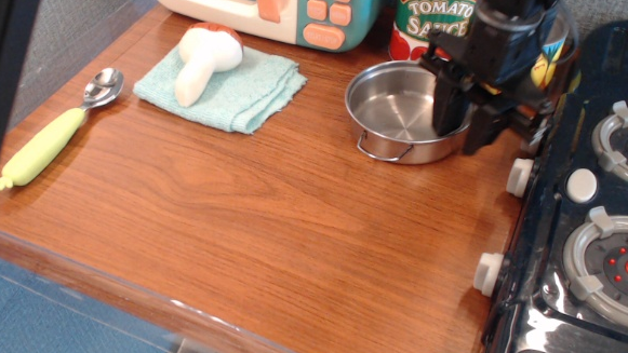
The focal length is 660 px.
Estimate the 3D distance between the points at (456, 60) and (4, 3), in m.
0.357
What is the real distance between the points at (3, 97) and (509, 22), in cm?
32.7
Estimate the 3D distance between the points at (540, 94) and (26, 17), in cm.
35.8
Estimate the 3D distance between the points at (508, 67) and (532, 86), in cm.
2.0
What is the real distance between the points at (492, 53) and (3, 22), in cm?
34.0
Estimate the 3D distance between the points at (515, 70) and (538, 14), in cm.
4.4
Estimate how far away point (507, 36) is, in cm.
39.6
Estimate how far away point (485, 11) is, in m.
0.397
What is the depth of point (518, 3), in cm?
38.1
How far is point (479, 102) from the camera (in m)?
0.449
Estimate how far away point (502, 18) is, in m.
0.393
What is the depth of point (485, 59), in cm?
41.8
